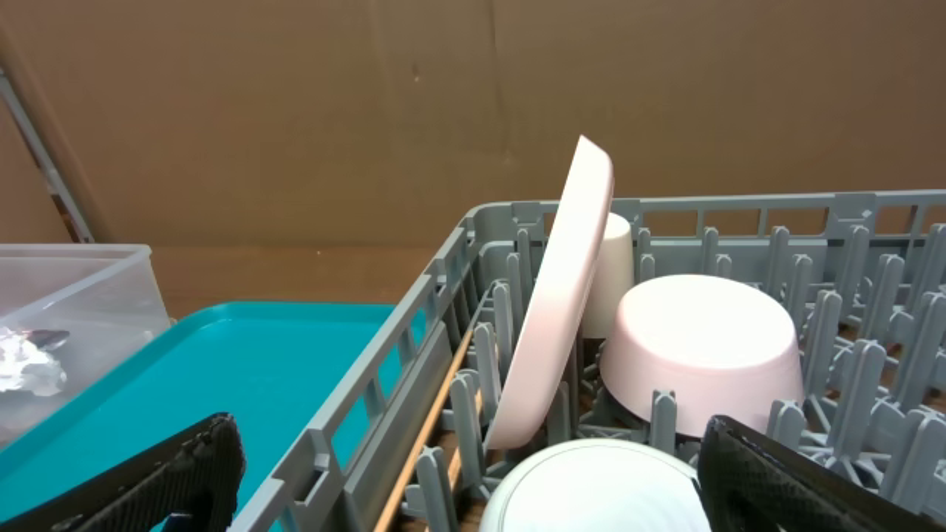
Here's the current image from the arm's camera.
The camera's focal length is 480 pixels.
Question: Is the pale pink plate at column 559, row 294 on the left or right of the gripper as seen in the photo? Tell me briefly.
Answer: Should be right.

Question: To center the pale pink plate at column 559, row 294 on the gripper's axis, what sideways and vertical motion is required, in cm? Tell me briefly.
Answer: The gripper should go 3.9 cm right and 2.9 cm down.

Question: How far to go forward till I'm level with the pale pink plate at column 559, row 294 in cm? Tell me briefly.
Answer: That'd be 11.5 cm.

